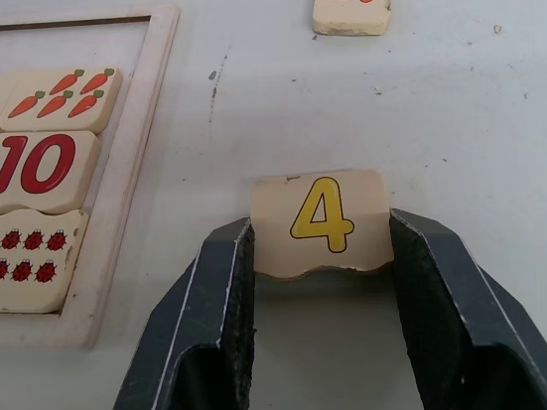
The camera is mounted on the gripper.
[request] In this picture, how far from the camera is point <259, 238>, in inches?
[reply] 3.8
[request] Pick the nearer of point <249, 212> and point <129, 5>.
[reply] point <249, 212>
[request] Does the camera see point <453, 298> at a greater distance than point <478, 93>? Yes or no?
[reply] No.
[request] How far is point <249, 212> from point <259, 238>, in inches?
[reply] 0.5
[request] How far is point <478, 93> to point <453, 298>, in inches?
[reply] 3.3
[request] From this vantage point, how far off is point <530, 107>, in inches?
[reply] 4.6
